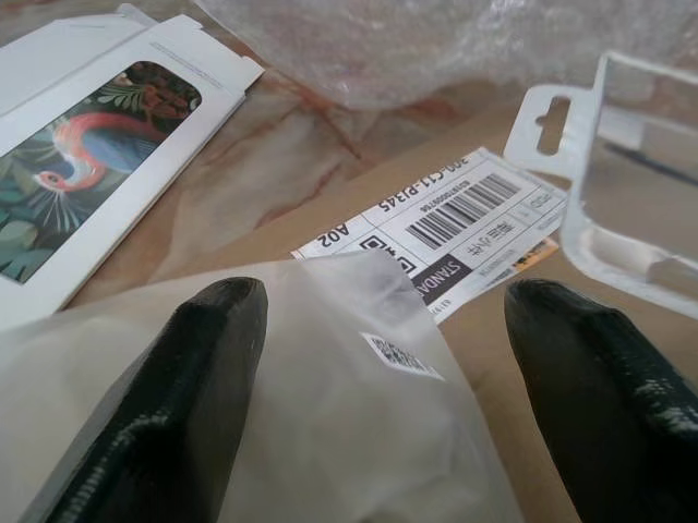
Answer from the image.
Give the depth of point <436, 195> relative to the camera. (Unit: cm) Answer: 16.5 cm or so.
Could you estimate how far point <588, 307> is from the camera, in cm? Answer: I'd say 7.5 cm.
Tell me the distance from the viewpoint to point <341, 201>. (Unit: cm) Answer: It's about 16.9 cm away.
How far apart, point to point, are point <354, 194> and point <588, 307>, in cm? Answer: They're about 10.9 cm apart.
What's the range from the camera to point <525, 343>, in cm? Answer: 9.1 cm or so.
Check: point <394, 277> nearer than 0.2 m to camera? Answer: yes
